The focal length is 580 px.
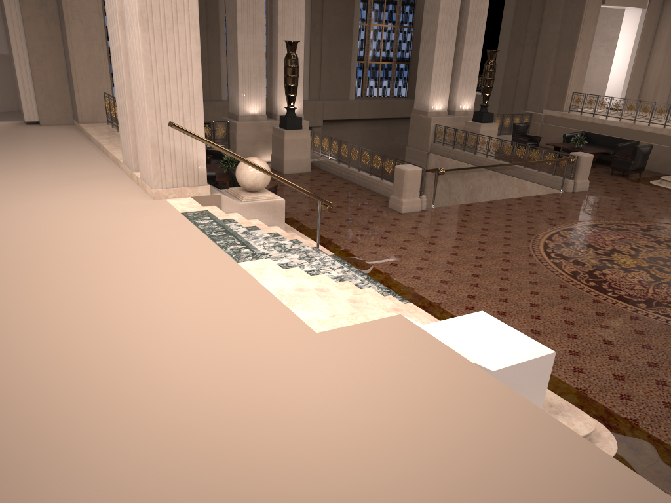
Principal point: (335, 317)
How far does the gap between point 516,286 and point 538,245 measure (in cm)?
203

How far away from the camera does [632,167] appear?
47.8 ft

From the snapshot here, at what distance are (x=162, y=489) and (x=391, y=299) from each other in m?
4.16

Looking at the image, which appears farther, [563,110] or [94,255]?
[563,110]

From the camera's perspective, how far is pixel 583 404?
17.4 ft

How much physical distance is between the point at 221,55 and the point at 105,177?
527 inches

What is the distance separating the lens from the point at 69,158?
9.24 metres

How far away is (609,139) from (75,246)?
15.9 meters

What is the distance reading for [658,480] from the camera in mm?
4418

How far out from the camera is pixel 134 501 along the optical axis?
2.66m

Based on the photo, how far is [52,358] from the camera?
3745 millimetres

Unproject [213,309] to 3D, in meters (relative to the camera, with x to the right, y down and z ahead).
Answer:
(-0.96, -0.06, 4.52)

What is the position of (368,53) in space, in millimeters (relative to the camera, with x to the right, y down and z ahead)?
(1314, -10503, 22924)

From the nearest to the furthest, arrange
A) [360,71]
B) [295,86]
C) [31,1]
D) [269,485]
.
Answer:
1. [269,485]
2. [31,1]
3. [295,86]
4. [360,71]

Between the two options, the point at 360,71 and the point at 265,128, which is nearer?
the point at 265,128

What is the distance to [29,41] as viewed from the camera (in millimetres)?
11255

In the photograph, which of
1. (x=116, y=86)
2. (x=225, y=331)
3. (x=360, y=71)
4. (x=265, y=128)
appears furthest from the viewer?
(x=360, y=71)

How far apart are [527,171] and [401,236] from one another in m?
6.07

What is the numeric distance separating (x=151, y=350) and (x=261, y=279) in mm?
1463

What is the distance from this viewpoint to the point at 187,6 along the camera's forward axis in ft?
21.6

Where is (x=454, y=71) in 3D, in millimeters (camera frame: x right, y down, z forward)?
(3472, -7205, 16854)

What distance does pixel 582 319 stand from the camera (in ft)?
22.8
